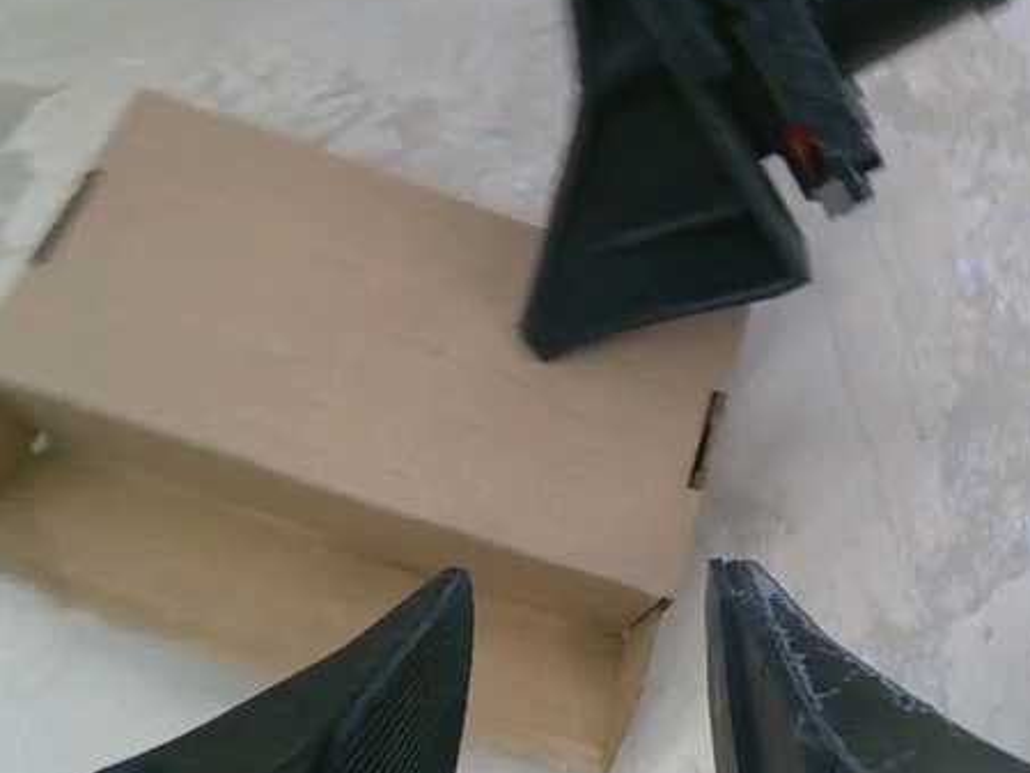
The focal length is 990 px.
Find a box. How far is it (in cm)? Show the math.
Pixel: (271, 430)
Endpoints: (1, 308), (688, 551)
Size in the image = √((688 - 1)² + (551 - 308)²) = 729 px
Actual size ≈ 17.9 cm
Depth = focal length × actual size / size in the image = 990 × 17.9 / 729 = 24.3 cm
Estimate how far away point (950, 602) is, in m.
0.325
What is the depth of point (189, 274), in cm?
25.1
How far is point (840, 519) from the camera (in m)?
0.326
